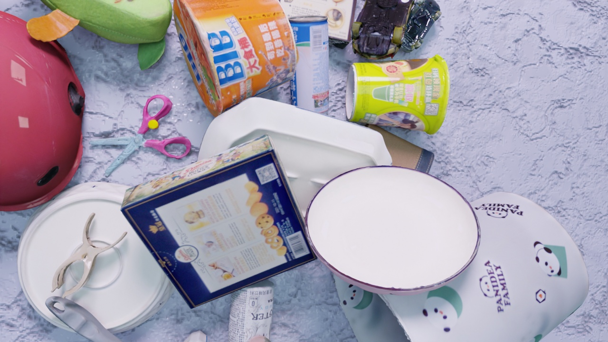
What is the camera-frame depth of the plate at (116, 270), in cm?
56.4
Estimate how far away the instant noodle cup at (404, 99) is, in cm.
61.0
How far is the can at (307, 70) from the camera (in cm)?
58.6
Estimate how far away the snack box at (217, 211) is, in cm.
53.2
